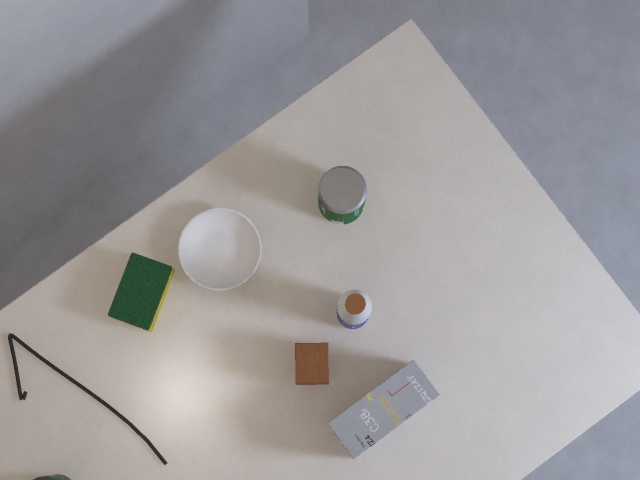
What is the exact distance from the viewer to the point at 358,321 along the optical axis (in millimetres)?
1894

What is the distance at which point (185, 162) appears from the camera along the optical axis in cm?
296.8

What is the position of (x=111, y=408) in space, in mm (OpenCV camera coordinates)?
(-323, 261, 1985)

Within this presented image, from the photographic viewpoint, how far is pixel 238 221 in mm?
2019

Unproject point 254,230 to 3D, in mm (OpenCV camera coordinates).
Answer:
(-103, -15, 2007)

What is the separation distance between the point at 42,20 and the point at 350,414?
765mm

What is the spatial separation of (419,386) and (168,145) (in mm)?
1261

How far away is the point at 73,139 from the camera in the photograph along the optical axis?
256.6cm

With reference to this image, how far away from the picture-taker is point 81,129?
2.544 m

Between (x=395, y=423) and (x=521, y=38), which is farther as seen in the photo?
(x=521, y=38)

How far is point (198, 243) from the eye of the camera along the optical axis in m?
2.023

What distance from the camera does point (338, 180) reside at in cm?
193.1

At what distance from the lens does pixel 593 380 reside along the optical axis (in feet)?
6.550

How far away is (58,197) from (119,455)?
1.005 meters

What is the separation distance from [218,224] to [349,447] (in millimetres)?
412

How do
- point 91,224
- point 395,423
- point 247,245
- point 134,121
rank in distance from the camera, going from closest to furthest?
point 395,423 < point 247,245 < point 134,121 < point 91,224

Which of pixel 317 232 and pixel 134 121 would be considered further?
pixel 134 121
